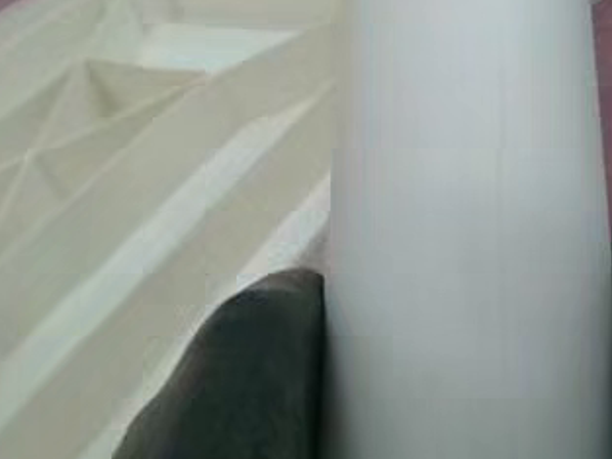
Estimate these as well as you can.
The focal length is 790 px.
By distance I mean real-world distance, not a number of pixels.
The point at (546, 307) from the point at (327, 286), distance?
2.5 centimetres
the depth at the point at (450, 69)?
8.4 centimetres
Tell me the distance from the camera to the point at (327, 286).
8.8 centimetres
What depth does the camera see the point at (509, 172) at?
7.9 centimetres
